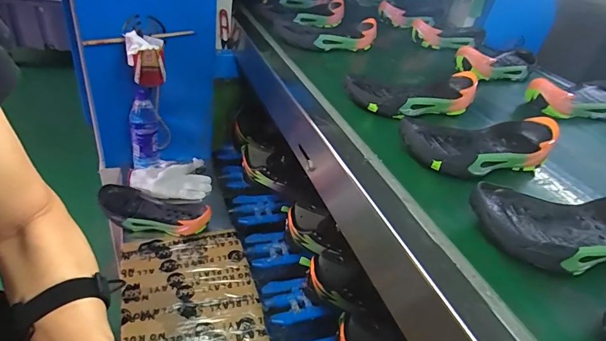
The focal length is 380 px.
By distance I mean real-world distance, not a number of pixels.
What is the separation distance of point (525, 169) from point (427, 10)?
29.06 inches

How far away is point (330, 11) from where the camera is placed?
940 millimetres

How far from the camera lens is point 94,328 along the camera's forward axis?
0.980ft

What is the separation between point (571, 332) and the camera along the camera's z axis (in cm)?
32.5

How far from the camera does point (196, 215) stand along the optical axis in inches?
32.49

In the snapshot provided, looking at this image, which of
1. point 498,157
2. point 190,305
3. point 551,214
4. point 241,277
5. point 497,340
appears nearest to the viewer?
point 497,340

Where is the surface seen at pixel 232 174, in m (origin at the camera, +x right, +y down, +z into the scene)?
(-0.202, 0.011, 1.061)

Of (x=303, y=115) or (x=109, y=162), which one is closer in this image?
(x=303, y=115)

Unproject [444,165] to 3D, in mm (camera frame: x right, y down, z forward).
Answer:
(172, -6, 469)

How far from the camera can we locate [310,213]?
81.9 cm

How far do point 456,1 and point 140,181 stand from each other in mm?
1003

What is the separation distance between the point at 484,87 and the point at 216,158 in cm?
72.0

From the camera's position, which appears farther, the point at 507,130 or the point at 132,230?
the point at 132,230

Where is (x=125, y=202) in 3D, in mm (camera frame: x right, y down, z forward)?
(-400, 73, 832)

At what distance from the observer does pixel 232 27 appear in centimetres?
91.1

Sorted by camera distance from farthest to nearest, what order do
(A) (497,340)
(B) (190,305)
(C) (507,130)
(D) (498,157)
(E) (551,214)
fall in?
(B) (190,305)
(C) (507,130)
(D) (498,157)
(E) (551,214)
(A) (497,340)

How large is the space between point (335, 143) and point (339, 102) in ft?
0.494

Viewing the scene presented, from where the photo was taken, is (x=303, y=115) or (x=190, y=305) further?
(x=190, y=305)

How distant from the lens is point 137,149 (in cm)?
89.6

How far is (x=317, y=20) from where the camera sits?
91.0 centimetres

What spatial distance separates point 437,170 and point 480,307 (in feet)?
0.620

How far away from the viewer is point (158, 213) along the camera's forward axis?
0.830 metres

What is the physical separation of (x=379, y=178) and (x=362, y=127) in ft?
0.562
